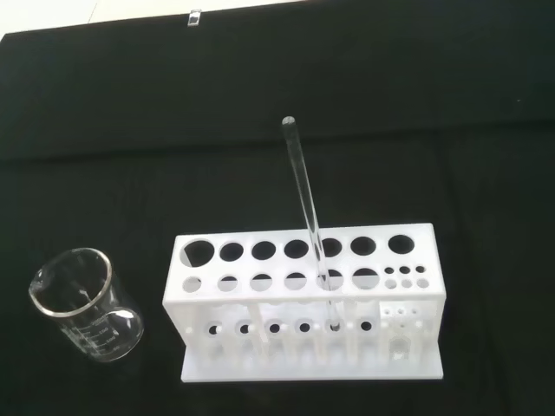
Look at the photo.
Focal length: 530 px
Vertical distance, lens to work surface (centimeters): 45.7
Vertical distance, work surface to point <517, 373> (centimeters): 0.0
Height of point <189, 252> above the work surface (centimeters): 7.8
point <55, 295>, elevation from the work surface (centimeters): 7.6
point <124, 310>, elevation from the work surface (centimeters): 4.3
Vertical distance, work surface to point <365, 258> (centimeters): 9.0
